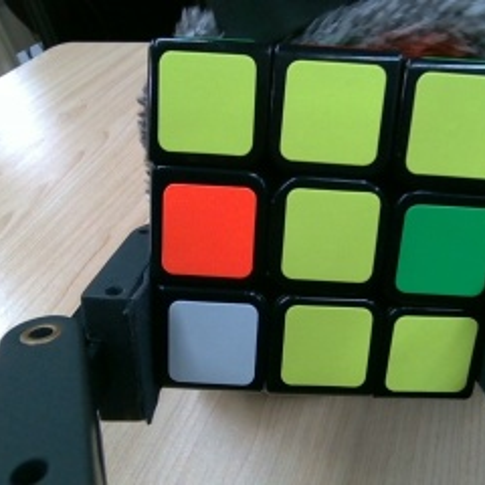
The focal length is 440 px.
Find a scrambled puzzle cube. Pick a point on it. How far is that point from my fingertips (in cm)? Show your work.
Where the fingertips would meet: pixel (302, 267), depth ~ 11.2 cm
Scrambled puzzle cube: pixel (332, 150), depth ~ 7.7 cm
Forward = object depth - fingertip depth = 7.7 - 11.2 = -3.5 cm
Right of the fingertips ~ 0.2 cm
Down from the fingertips ~ -2.3 cm
Total distance = sqrt(forward**2 + right**2 + down**2) = sqrt((-3.5)**2 + 0.2**2 + (-2.3)**2) = 4.2 cm
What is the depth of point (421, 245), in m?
0.08
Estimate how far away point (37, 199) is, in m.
0.33
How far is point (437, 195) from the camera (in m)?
0.08
